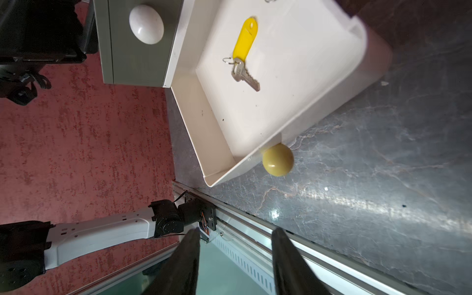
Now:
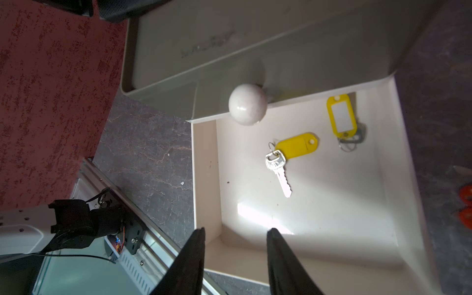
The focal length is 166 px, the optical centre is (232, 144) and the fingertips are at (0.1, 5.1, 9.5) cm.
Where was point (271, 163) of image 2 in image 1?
[236, 74]
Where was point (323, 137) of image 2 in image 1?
[256, 12]
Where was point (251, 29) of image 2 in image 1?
out of view
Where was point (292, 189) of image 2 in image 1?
[259, 81]
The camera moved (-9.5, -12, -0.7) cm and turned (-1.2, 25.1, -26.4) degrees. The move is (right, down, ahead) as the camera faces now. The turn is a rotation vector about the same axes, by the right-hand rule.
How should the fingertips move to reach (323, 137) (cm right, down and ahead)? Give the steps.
Same point in image 1: (256, 12)
Lens distortion: small
With the camera's turn undone = (256, 12) rotated by (1.2, -25.1, 26.4) degrees = (241, 20)
Parallax in y = 20 − 137 = -117 px
Pixels from centre = 20 − 144 = -124 px
Depth = (focal length × move down − pixels from centre × move ahead) ÷ parallax = (166 × (-12) − (-124) × (-0.7)) ÷ (-117) = (-1992 − 86.8) ÷ (-117) = -2078.8 ÷ (-117) = 17.8 cm
Right of the camera = (x − centre x) × depth ÷ focal length = (323 − 232) × 17.8 ÷ 166 = 9.8 cm
Down from the camera = (y − centre y) × depth ÷ focal length = (137 − 144) × 17.8 ÷ 166 = -0.8 cm
Offset = (right, down, depth) − fingertips = (9.8, -0.8, 17.8) − (0.1, 5.1, 9.5) = (9.7, -5.9, 8.3) cm
Between the fingers? no
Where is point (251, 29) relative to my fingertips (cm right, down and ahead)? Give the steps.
Same point in image 1: out of view, so can't triangulate
Depth ≈ 9.4 cm
Right of the camera ≈ 1.1 cm
Down from the camera ≈ -6.1 cm
Offset = (right, down, depth) − fingertips = (1.1, -6.1, 9.4) − (0.1, 5.1, 9.5) = (1.0, -11.2, -0.1) cm
Between the fingers? no
